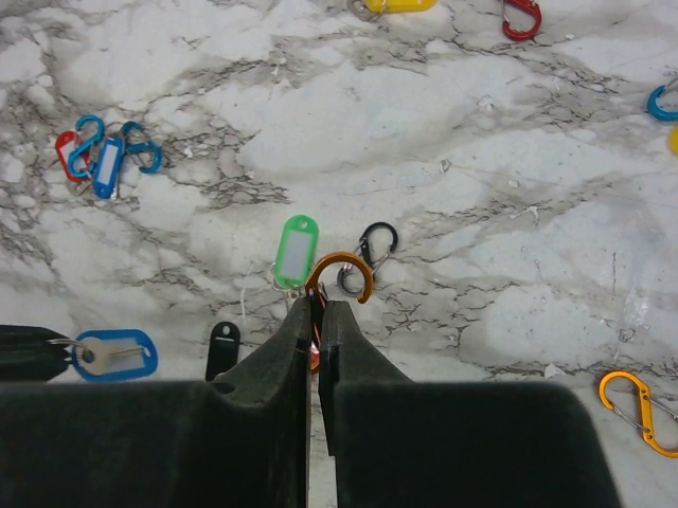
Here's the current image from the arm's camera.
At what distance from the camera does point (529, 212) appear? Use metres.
0.241 m.
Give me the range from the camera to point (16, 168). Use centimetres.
35.1 cm.
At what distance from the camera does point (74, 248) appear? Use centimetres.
32.6 cm.
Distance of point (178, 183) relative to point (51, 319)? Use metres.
0.151 m.
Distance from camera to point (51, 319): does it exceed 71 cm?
No.
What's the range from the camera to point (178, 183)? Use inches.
12.1 in.
